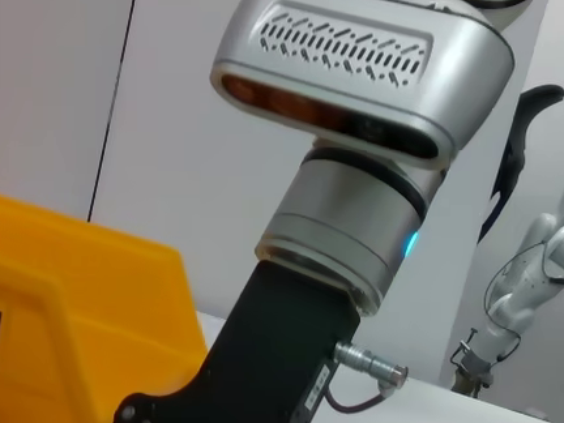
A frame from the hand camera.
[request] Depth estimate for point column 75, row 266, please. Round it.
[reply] The camera is 0.51 metres from point column 75, row 266.
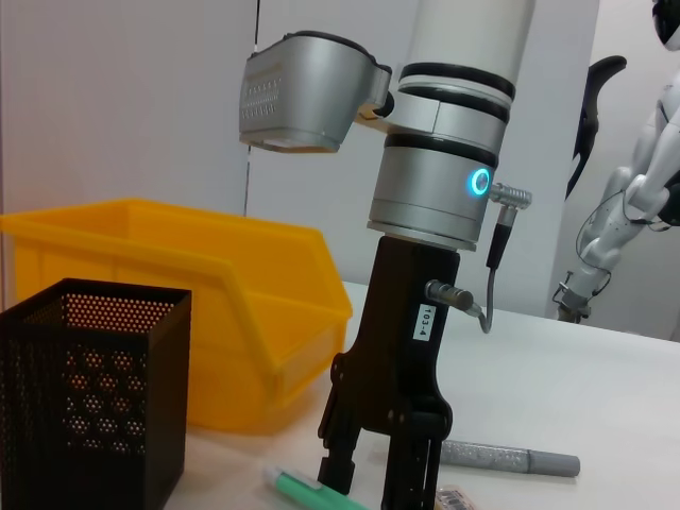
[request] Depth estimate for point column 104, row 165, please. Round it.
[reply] The camera is 0.59 metres from point column 104, row 165.
